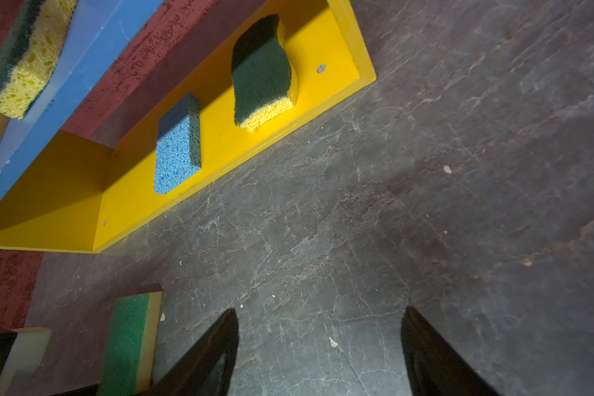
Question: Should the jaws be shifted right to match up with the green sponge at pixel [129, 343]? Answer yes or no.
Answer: No

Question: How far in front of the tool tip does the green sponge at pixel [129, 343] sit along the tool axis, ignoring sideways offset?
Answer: 9.0 cm

